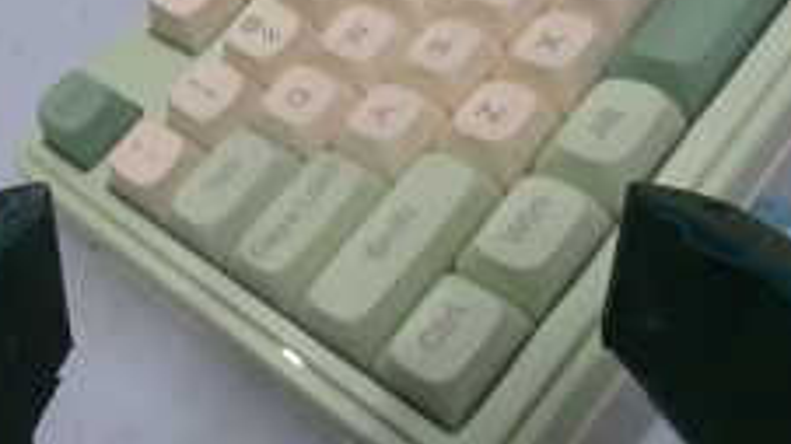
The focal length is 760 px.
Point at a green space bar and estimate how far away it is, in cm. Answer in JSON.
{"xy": [698, 36], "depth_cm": 13.4}
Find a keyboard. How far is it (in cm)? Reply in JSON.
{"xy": [449, 43], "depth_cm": 15.1}
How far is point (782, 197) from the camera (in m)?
0.143
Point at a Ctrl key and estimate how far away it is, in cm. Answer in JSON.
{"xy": [460, 340], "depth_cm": 12.1}
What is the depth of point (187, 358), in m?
0.174
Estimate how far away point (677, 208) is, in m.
0.090
